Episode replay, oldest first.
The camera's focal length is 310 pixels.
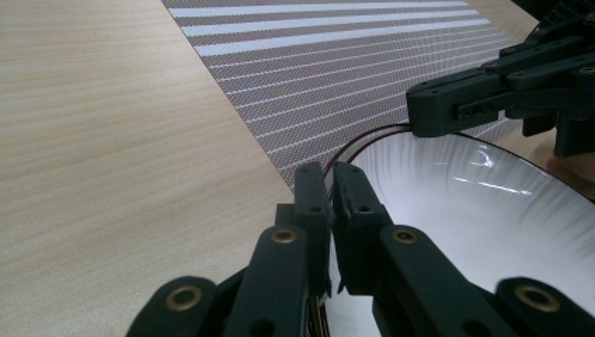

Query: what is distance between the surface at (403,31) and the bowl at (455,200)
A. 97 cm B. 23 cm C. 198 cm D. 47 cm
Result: B. 23 cm
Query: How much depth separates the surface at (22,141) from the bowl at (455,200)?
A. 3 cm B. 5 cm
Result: B. 5 cm
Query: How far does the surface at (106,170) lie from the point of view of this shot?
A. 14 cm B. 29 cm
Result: A. 14 cm
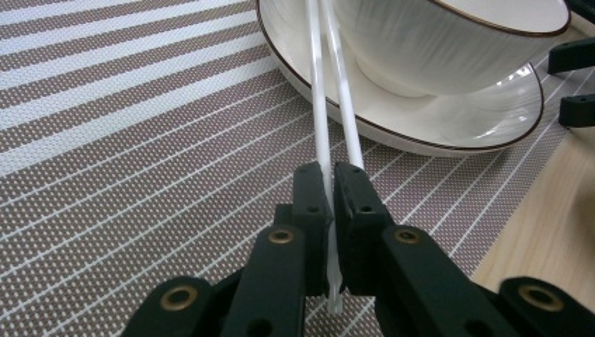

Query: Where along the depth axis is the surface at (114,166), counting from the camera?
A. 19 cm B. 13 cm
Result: B. 13 cm
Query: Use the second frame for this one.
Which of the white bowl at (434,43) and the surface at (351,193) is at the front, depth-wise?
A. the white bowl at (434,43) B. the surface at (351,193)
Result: B. the surface at (351,193)
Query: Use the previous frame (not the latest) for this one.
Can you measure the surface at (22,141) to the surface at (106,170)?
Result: 4 cm.
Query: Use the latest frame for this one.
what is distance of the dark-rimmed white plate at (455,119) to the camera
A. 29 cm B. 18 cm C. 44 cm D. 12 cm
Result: B. 18 cm
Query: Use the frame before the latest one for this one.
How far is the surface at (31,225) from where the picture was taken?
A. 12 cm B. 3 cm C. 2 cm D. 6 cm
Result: A. 12 cm
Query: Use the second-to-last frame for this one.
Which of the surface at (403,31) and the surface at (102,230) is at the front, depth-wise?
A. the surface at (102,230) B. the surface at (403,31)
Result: A. the surface at (102,230)
